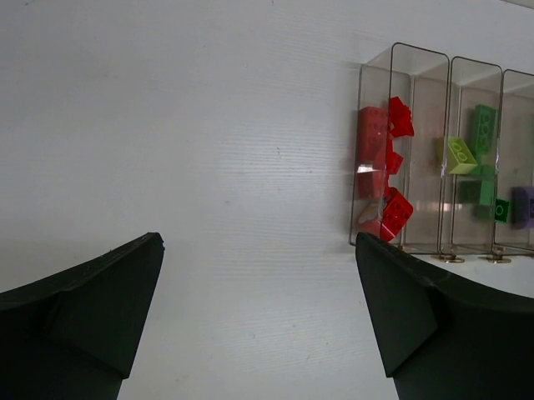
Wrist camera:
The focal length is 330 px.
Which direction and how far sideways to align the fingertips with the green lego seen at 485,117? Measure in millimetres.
right by 301 millimetres
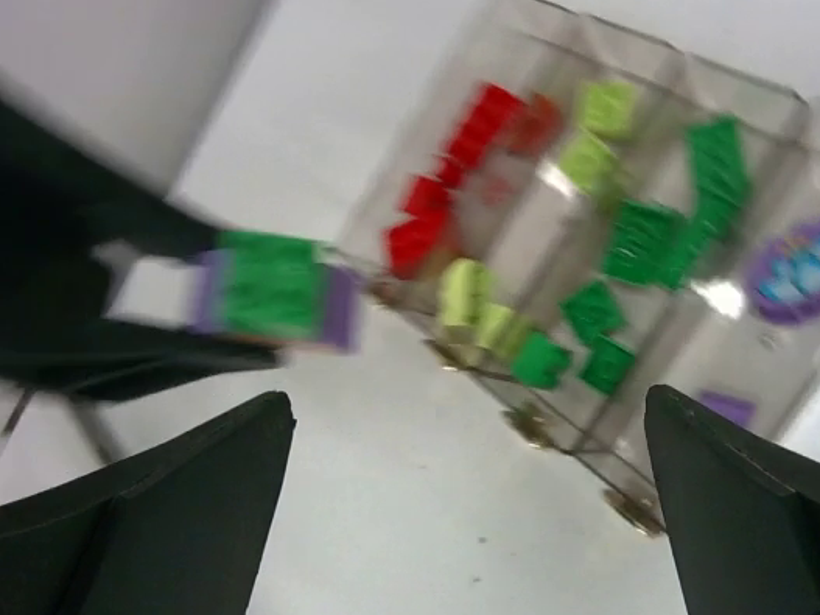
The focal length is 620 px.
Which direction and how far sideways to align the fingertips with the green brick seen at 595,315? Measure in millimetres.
right by 74 millimetres
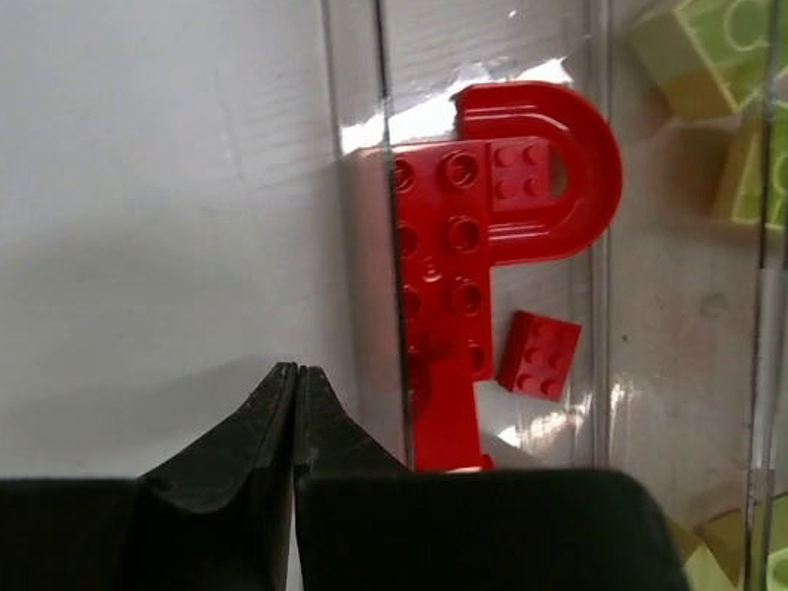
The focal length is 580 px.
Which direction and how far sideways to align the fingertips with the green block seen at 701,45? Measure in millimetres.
right by 109 millimetres
